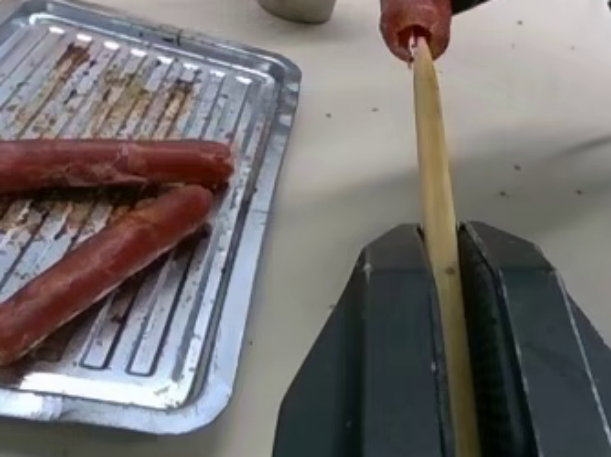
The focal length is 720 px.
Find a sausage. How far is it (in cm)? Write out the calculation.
Pixel: (152, 229)
Edge pixels: (75, 247), (108, 293)
Span in pixels = √((108 - 75)² + (293 - 247)²) = 57 px
Real span ≈ 1.6 cm
Depth = focal length · real span / span in pixels = 720 · 1.6 / 57 = 20.2 cm
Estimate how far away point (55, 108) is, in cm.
29.1
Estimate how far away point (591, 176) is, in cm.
38.1
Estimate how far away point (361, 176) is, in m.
0.321
